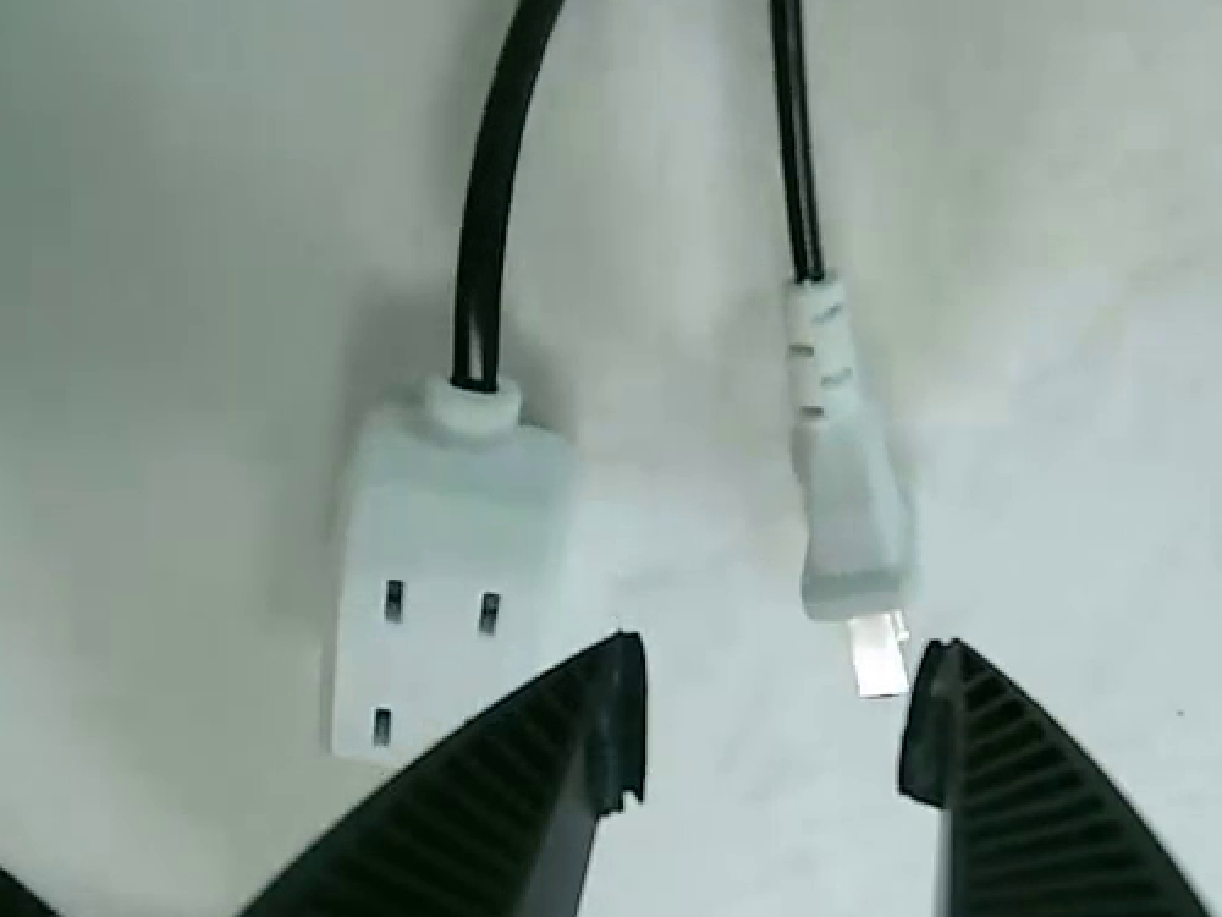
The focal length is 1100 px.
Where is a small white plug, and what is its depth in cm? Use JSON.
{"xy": [856, 578], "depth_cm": 14.9}
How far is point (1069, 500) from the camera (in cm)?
14.4
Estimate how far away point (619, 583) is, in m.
0.160
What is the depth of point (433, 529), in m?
0.136
